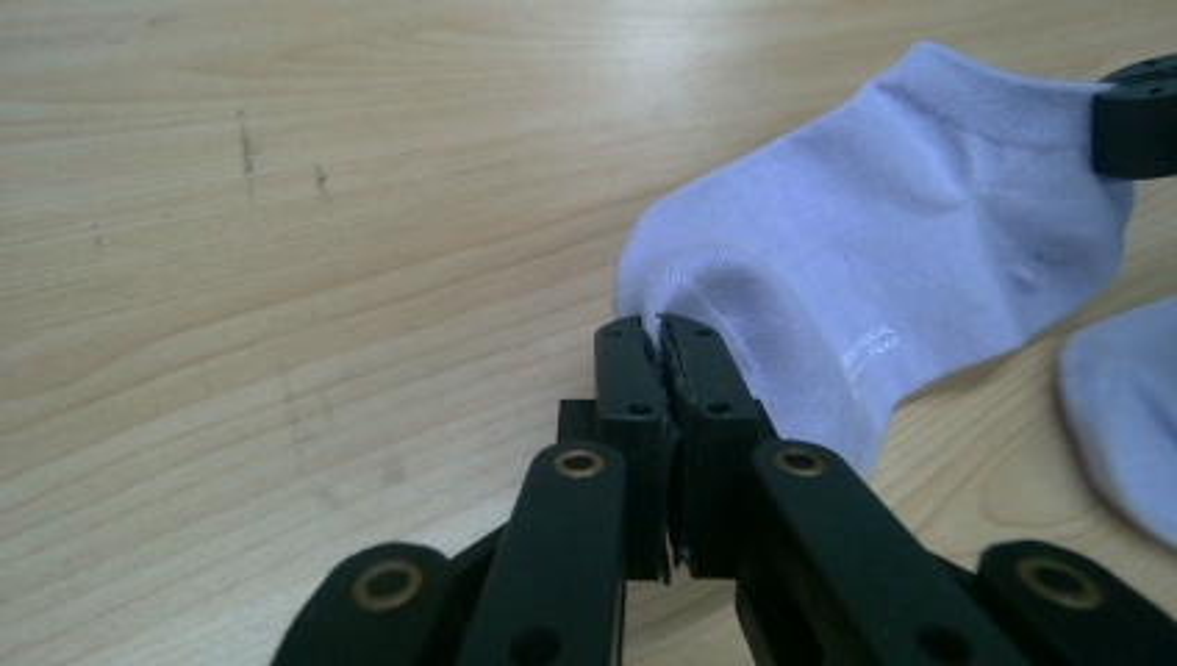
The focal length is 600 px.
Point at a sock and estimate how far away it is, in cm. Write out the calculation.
Pixel: (900, 240)
Edge pixels: (806, 129), (985, 359)
Size in the image = sqrt((985 - 806)^2 + (359 - 129)^2) = 291 px
Actual size ≈ 8.3 cm
Distance = focal length * actual size / size in the image = 600 * 8.3 / 291 = 17.1 cm
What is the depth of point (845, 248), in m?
0.167
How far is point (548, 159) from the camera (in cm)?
20.8
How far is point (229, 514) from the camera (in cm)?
14.2
